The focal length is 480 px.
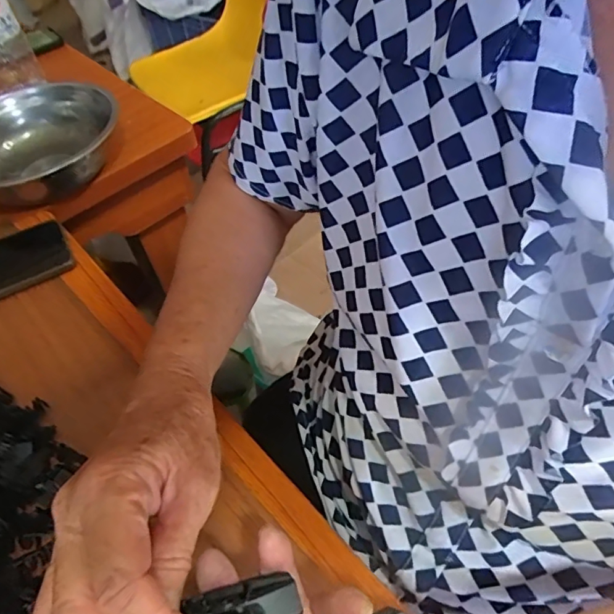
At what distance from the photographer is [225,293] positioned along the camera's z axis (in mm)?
317

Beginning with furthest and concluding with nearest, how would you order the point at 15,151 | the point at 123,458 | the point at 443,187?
the point at 15,151, the point at 443,187, the point at 123,458

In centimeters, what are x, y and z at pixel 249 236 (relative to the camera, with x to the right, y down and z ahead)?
(-4.4, -5.4, 36.1)

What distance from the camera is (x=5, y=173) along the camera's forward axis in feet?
1.84

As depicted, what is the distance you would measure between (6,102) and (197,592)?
612 mm

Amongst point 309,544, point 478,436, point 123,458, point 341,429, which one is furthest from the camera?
point 341,429

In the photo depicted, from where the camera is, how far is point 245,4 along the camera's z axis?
46.02 inches

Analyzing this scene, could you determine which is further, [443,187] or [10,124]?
[10,124]

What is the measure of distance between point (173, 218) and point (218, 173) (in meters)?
0.35

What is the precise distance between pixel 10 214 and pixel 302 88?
396mm

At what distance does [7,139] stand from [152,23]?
5.263 feet

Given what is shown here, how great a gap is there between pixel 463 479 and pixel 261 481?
0.13 m

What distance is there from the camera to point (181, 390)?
0.811 feet

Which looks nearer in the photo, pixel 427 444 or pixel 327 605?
pixel 327 605

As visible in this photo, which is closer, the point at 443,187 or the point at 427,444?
the point at 443,187

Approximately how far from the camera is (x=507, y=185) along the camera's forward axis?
0.20m

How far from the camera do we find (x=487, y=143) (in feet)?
0.66

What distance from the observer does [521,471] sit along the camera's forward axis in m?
0.26

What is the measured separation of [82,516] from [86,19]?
2.72m

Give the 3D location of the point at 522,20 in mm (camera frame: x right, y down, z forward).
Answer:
(70, -94, 159)

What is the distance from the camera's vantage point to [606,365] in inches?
7.85

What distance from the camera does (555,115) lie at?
159 millimetres

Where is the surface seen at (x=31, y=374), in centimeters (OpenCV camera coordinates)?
(-22.8, 5.6, 39.2)
